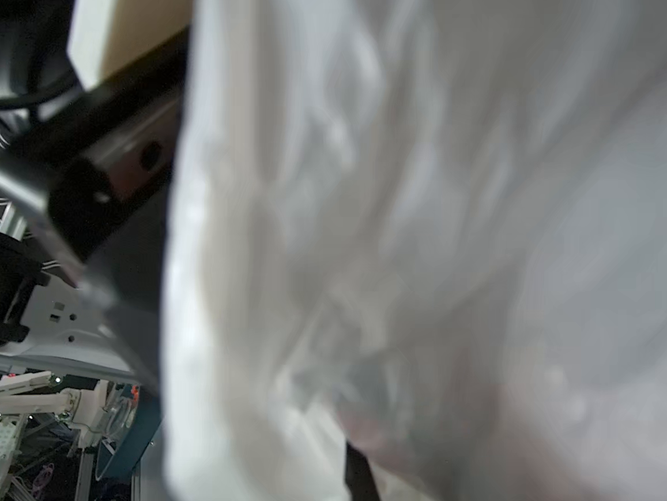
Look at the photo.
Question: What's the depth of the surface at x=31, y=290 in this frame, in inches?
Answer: 13.5

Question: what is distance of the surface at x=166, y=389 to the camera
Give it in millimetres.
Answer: 85

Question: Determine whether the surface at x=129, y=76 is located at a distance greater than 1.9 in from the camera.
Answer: Yes.

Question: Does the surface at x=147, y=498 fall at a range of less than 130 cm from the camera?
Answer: Yes.

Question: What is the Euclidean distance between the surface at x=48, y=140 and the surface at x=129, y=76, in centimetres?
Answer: 2.0

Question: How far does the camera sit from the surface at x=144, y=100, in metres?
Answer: 0.081

